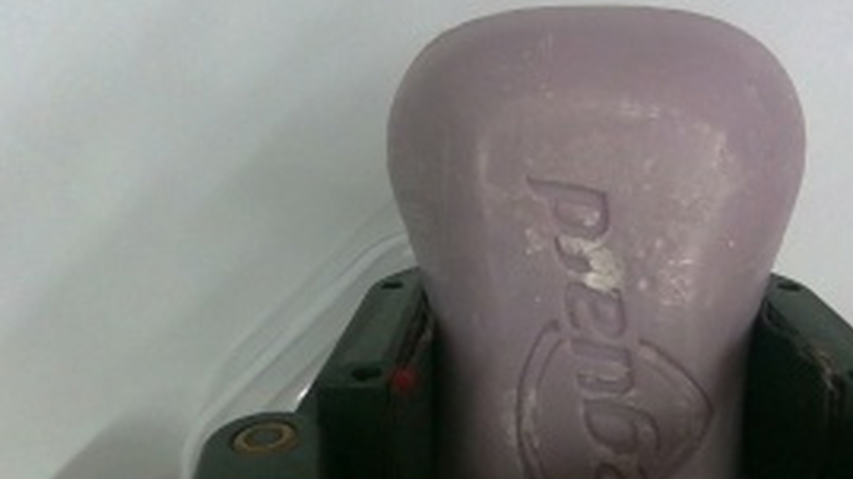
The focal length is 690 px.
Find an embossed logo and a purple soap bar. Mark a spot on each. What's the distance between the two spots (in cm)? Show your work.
Embossed logo: at (616, 407), depth ≈ 7.9 cm
Purple soap bar: at (597, 128), depth ≈ 7.5 cm
Difference across the image ≈ 3.1 cm
Depth difference = 7.9 - 7.5 = 0.4 cm
Distance = √(difference across the image² + depth difference²) = √(3.1² + 0.4²) = 3.1 cm
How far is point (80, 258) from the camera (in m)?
0.172
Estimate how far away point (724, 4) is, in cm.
16.7
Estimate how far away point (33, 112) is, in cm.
16.8
